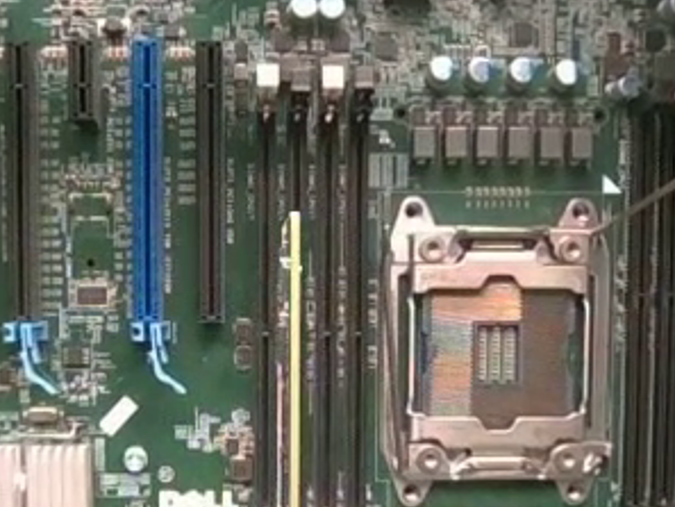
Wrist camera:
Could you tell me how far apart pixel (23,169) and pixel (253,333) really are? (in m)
about 0.091 m
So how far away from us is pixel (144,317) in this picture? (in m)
about 0.284 m
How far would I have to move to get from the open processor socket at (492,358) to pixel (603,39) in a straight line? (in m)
about 0.112 m
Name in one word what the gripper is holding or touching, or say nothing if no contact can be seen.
Nothing
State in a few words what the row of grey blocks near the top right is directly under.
A row of round silver capacitors
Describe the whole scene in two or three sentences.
A green circuit board fills the view, with a metal-framed processor socket on the right and long dark memory slots on both sides of it. On the left are several expansion slots, one of them bright blue, and a pale finned heatsink sits in the bottom left corner. A thin yellowish strip stands upright along the memory slots left of the socket.
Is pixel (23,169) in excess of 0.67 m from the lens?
no
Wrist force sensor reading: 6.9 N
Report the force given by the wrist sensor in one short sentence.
The wrist force sensor reads 6.9 N.
